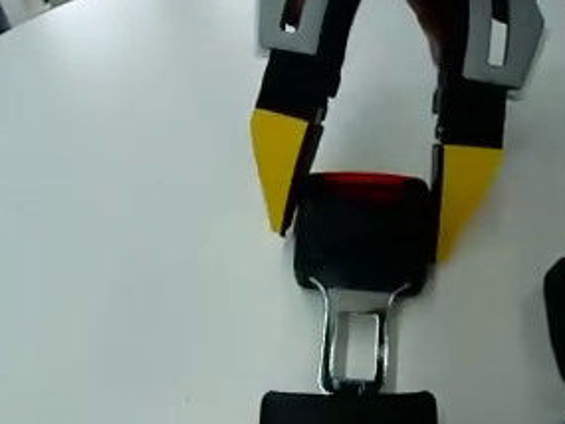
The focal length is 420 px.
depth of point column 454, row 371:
128 mm.
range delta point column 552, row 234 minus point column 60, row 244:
-38 mm.
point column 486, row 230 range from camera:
166 mm.
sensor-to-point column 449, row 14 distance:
135 mm.
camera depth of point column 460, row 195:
137 mm.
